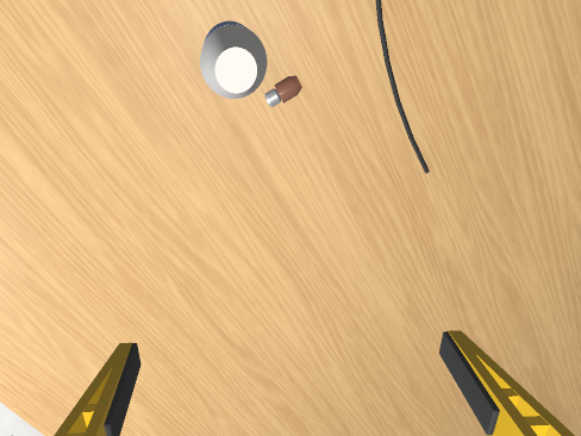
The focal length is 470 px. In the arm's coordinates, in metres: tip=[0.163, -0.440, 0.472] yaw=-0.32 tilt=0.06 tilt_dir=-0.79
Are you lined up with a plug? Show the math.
Plug: pixel (283, 91)
Where the gripper would land: (236, 103)
Error right in the image ~ 0.048 m
Error up in the image ~ 0.013 m
Image right, in the arm's axes = (cos(yaw), sin(yaw)) = (cos(-0.32), sin(-0.32)) = (0.949, -0.315)
Image up, in the arm's axes = (-sin(yaw), cos(yaw)) = (0.315, 0.949)
Move = error right * image right + error up * image up = 0.048 * (0.949, -0.315) + 0.013 * (0.315, 0.949) = (0.050, -0.003) m
New position = tip + move = (0.163, -0.440) + (0.050, -0.003) = (0.213, -0.443) m
Length of the move = sqrt(0.050**2 + (-0.003)**2) = 0.050 m
Lined up (within 0.02 m)? 0.050 >= 0.02, so no
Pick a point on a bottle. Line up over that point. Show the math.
Bottle: pixel (232, 60)
Where the gripper would land: (236, 103)
Error right in the image ~ -0.006 m
Error up in the image ~ 0.057 m
Image right, in the arm's axes = (cos(yaw), sin(yaw)) = (cos(-0.32), sin(-0.32)) = (0.949, -0.315)
Image up, in the arm's axes = (-sin(yaw), cos(yaw)) = (0.315, 0.949)
Move = error right * image right + error up * image up = -0.006 * (0.949, -0.315) + 0.057 * (0.315, 0.949) = (0.012, 0.056) m
New position = tip + move = (0.163, -0.440) + (0.012, 0.056) = (0.175, -0.384) m
Length of the move = sqrt(0.012**2 + 0.056**2) = 0.057 m
Lined up before the move (within 0.02 m)? 0.057 >= 0.02, so no
